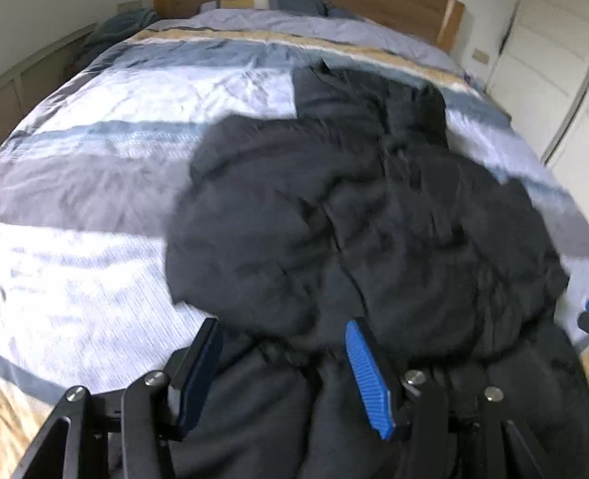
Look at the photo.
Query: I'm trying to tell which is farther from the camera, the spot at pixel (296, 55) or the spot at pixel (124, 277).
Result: spot at pixel (296, 55)
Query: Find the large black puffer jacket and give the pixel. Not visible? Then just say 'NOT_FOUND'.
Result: (358, 225)
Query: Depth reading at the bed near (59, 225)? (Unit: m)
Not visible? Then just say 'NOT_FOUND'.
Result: 0.263
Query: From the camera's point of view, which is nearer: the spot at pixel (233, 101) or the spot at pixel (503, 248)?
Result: spot at pixel (503, 248)
